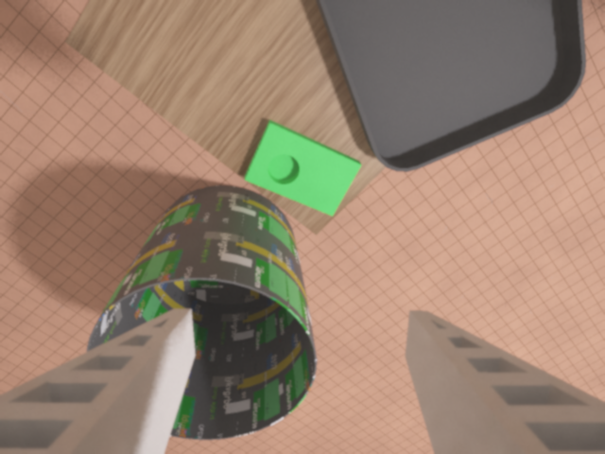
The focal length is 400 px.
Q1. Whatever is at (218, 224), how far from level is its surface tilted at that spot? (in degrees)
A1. 88 degrees

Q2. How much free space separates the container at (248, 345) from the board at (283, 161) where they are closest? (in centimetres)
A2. 1 cm

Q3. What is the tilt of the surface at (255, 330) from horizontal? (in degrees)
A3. 87 degrees

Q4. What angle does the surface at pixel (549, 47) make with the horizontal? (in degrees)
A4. 0 degrees

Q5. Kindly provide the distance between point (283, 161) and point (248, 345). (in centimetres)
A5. 15 cm

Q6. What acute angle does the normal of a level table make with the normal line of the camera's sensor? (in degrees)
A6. 29 degrees

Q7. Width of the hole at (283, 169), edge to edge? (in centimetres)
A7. 2 cm

